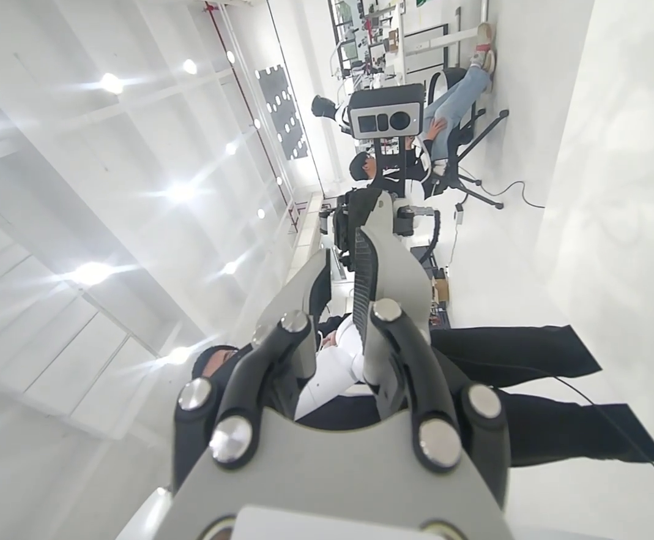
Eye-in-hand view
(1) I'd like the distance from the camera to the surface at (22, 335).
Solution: 296 centimeters
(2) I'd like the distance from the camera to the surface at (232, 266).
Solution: 528 centimeters
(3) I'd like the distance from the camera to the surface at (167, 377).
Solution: 437 centimeters
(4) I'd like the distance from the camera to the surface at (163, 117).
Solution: 426 centimeters
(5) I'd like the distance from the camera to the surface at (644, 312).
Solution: 26 centimeters
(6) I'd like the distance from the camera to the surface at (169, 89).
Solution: 431 centimeters
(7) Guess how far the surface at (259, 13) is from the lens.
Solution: 510 centimeters
